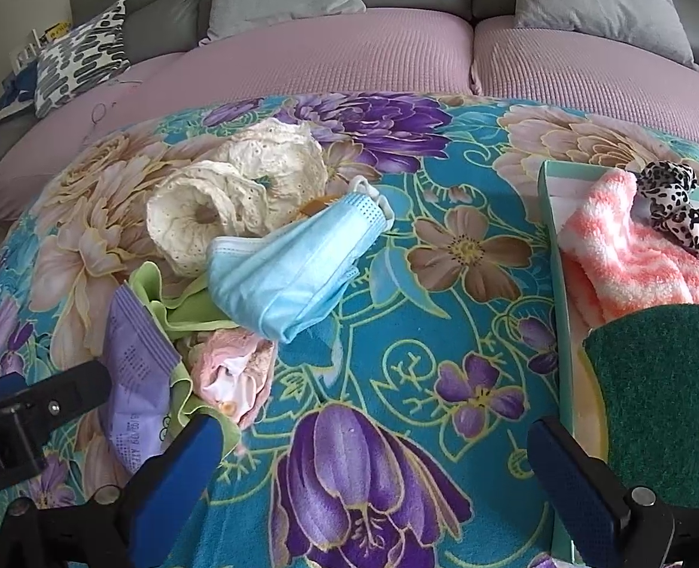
how far between the small pink crumpled fabric at (237, 372) and the spot at pixel (79, 460)
Report lengths in centimeters. Round it. Leave out the unit. 13
how far between the spot at pixel (658, 130) and the mauve-covered sofa seat at (336, 54)
Report lengths in centimeters. Round it. Leave out the unit. 43
